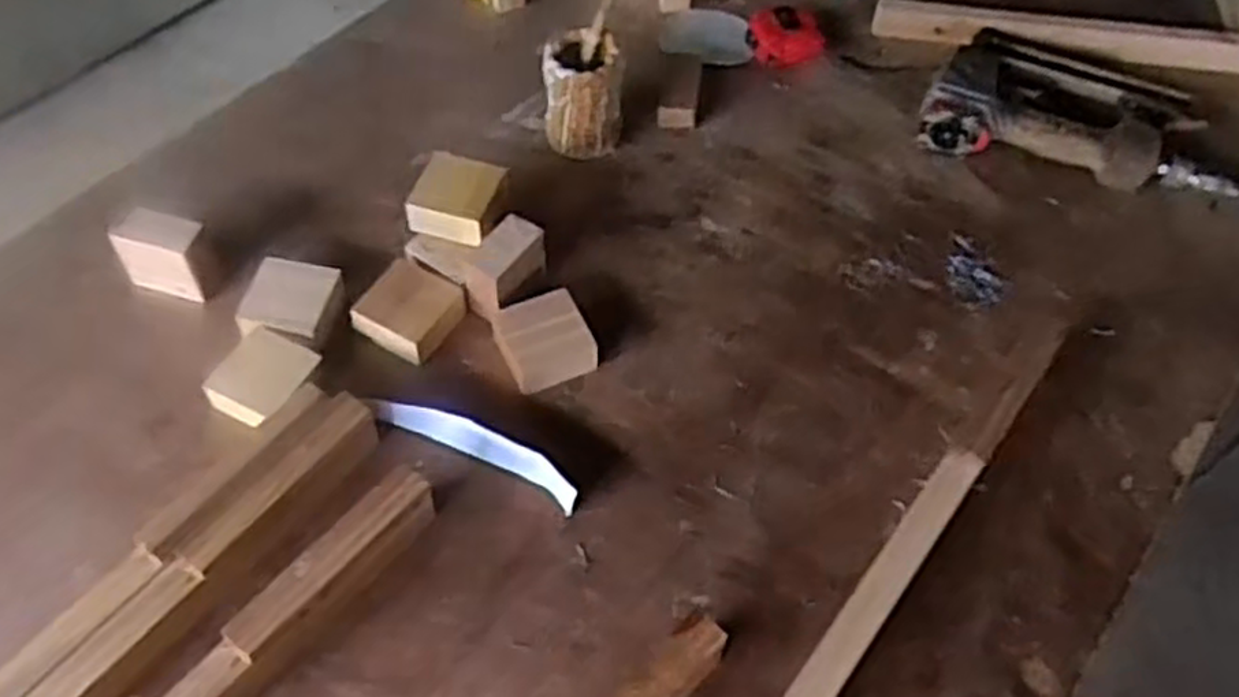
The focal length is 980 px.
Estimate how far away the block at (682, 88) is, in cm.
90.2
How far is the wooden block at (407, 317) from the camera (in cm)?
74.9
